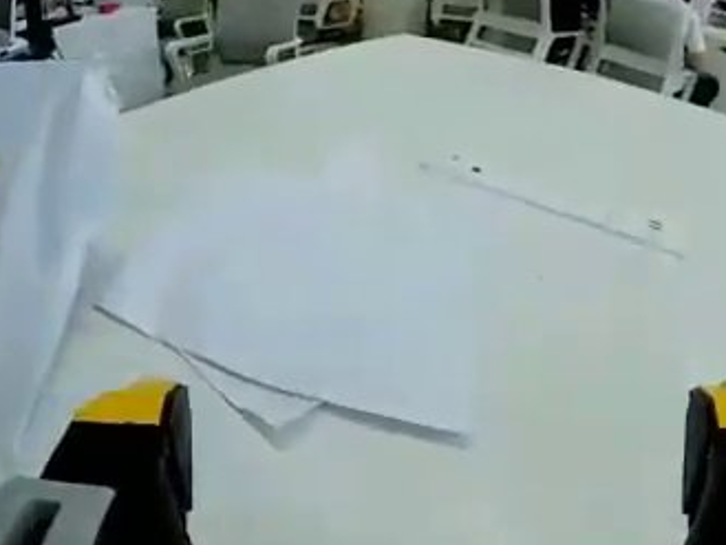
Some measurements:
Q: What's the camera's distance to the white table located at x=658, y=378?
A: 25.5 cm
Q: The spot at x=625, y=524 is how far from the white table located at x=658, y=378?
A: 11.1 cm
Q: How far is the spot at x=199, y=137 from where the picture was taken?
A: 55.2 cm
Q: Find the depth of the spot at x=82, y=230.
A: 31.7 cm
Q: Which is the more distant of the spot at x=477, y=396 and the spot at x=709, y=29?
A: the spot at x=709, y=29
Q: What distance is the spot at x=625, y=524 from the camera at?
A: 18.6 cm
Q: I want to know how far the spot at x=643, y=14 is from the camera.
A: 168.8 cm
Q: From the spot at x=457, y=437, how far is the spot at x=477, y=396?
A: 3.2 cm
